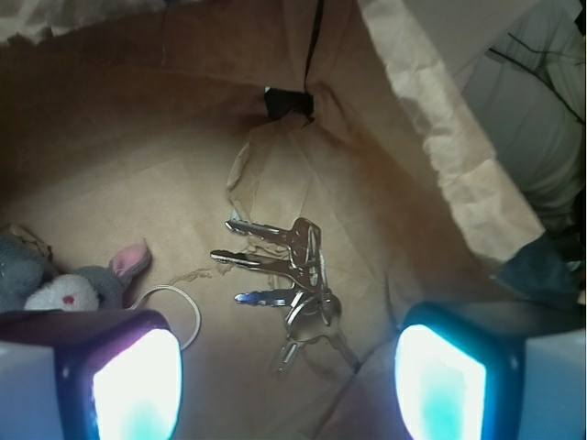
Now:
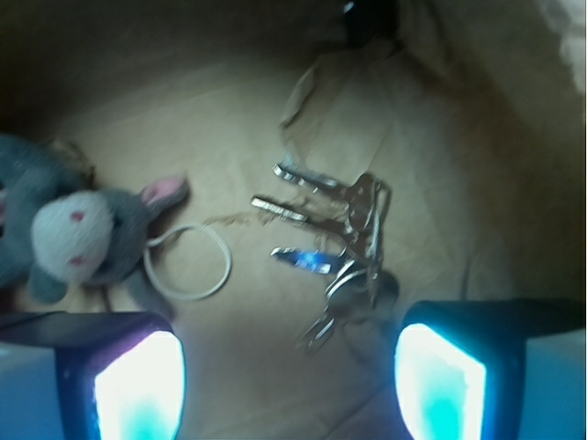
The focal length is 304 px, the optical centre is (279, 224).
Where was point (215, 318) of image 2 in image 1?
[195, 367]
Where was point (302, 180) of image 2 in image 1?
[250, 231]
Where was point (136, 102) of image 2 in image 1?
[86, 180]
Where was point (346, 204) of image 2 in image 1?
[288, 246]
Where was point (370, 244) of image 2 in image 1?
[312, 274]
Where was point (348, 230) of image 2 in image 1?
[294, 266]
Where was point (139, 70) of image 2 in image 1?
[88, 151]
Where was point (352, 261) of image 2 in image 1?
[302, 291]
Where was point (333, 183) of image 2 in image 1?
[276, 230]
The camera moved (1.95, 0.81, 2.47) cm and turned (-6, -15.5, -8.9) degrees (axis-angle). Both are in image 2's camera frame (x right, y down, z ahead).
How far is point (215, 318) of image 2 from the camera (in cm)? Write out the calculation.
In image 1: (195, 367)
Lens distortion: small
Corrected for the turn = (195, 367) rotated by (6, 15.5, 8.9) degrees = (264, 317)
Shift in x = 264 - 215 = 49 px
Pixels from centre = 264 - 279 = -15 px
Depth = (focal length * move right - pixels from centre * move ahead) / shift = (304 * 1.95 - (-15) * 2.47) / 49 = (592.8 - (-37.05)) / 49 = 629.85 / 49 = 12.9 cm
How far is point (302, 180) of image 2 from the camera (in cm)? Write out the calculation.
In image 1: (250, 231)
Lens distortion: small
Corrected for the turn = (250, 231) rotated by (6, 15.5, 8.9) degrees = (334, 201)
Shift in x = 334 - 302 = 32 px
Pixels from centre = 334 - 279 = 55 px
Depth = (focal length * move right - pixels from centre * move ahead) / shift = (304 * 1.95 - 55 * 2.47) / 32 = (592.8 - 135.85) / 32 = 456.95 / 32 = 14.3 cm
